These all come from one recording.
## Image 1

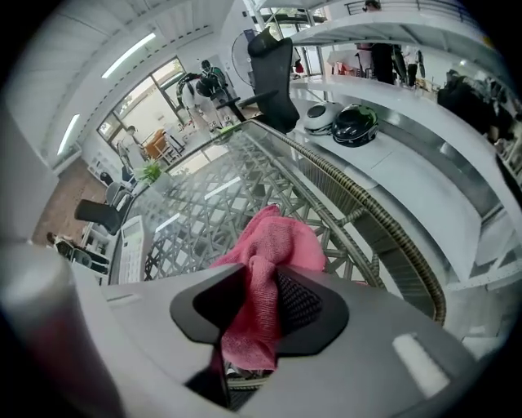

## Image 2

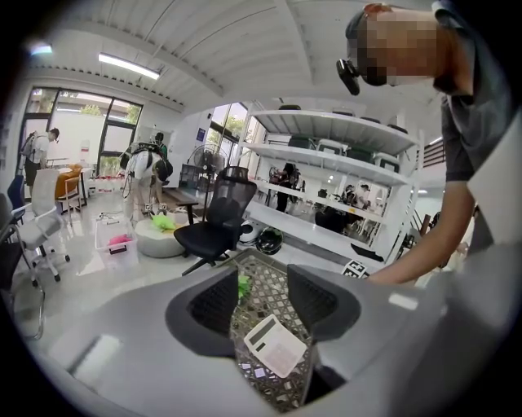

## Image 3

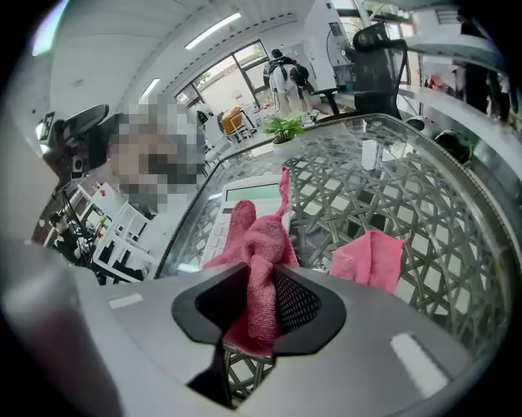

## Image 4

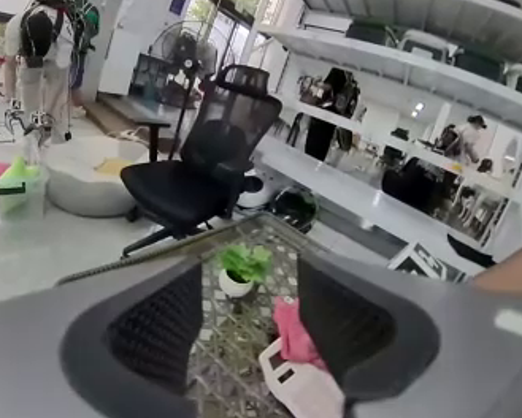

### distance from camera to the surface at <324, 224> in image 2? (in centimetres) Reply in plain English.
The distance from the camera to the surface at <324, 224> in image 2 is 209.1 centimetres.

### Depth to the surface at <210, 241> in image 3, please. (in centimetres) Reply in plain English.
The camera depth at the surface at <210, 241> in image 3 is 17.2 centimetres.

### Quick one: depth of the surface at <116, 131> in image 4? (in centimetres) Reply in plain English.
The image puts the surface at <116, 131> in image 4 at a depth of 227.3 centimetres.

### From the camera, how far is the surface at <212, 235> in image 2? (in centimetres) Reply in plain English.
Judging by eye, the surface at <212, 235> in image 2 is 110.6 centimetres from the camera.

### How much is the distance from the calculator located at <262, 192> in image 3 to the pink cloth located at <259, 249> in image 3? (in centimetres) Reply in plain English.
Measured in 3D, the distance from the calculator located at <262, 192> in image 3 to the pink cloth located at <259, 249> in image 3 is 8.7 centimetres.

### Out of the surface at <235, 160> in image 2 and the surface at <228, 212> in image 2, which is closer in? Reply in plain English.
Looking at the surface at <235, 160> in image 2 and the surface at <228, 212> in image 2, the camera sits closer to the surface at <228, 212> in image 2.

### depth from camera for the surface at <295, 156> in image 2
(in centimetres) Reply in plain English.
The range from the camera to the surface at <295, 156> in image 2 is 135.5 centimetres.

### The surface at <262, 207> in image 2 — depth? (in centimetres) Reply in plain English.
Measured from the camera, the surface at <262, 207> in image 2 is 184.3 centimetres away.

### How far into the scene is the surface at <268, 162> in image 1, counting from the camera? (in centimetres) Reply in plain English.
From where the picture was taken, the surface at <268, 162> in image 1 is about 23.0 centimetres away.

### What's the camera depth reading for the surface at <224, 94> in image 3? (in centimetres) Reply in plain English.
Looking through the camera, the surface at <224, 94> in image 3 is about 295.1 centimetres away.

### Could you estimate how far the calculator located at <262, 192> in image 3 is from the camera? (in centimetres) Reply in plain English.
The distance from the camera to the calculator located at <262, 192> in image 3 comes out to 16.5 centimetres.

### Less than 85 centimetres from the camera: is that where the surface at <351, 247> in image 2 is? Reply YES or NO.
NO

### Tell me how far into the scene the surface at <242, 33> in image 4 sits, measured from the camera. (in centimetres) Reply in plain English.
Judging by eye, the surface at <242, 33> in image 4 is 508.9 centimetres from the camera.

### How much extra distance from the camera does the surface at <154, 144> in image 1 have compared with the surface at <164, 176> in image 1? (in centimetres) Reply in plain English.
Taking the surface at <164, 176> in image 1 as the reference, the surface at <154, 144> in image 1 is farther away by 149.2 centimetres.

